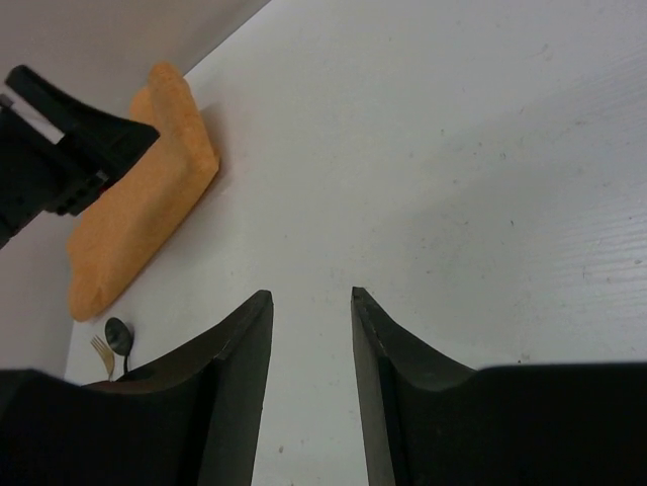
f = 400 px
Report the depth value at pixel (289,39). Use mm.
Approximately 424 millimeters.
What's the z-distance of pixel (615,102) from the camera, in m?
Roughly 0.212 meters.
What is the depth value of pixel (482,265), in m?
Its depth is about 0.241 meters.
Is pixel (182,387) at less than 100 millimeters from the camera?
Yes.
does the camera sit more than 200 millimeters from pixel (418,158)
Yes.
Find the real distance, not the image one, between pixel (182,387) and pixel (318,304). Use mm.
I'd say 260 millimeters.
